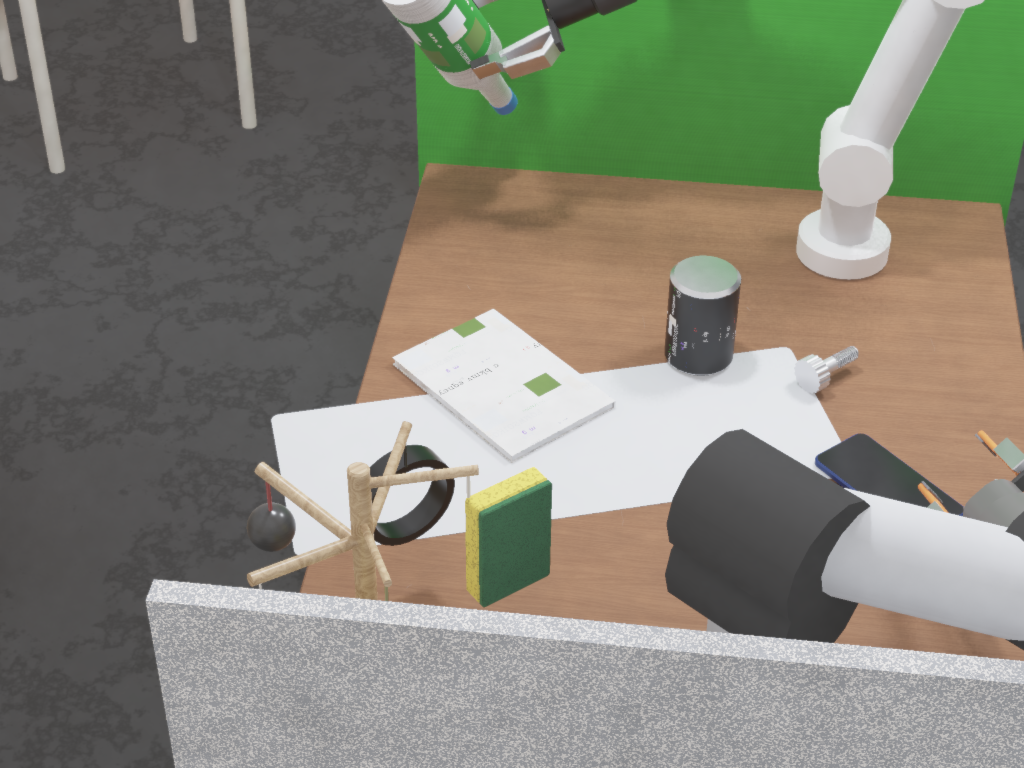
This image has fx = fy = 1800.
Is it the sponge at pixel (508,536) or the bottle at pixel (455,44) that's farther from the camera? The bottle.
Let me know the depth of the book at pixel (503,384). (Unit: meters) 1.89 m.
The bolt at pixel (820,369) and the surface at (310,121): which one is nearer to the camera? The bolt at pixel (820,369).
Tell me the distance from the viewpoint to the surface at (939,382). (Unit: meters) 1.92 m.
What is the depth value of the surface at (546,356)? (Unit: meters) 1.93 m.
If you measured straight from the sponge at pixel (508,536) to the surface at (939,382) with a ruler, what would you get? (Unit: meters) 0.64 m.
